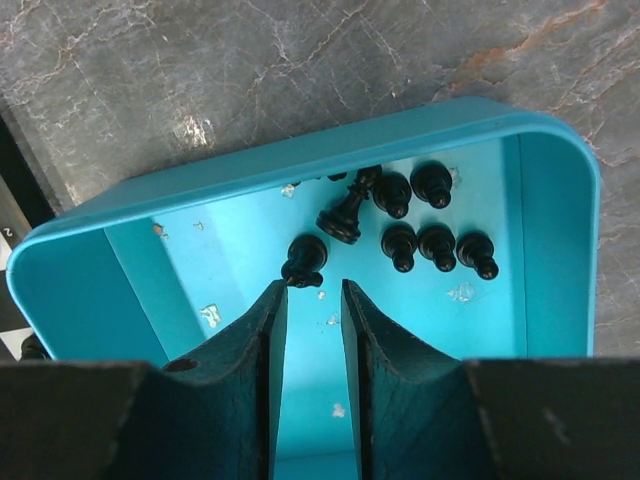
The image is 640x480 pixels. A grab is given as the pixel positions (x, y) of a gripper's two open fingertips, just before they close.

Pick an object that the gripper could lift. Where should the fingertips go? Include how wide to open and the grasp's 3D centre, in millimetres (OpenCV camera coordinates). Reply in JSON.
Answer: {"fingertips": [[428, 272], [450, 216]], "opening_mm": 27, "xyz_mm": [52, 2, 167]}

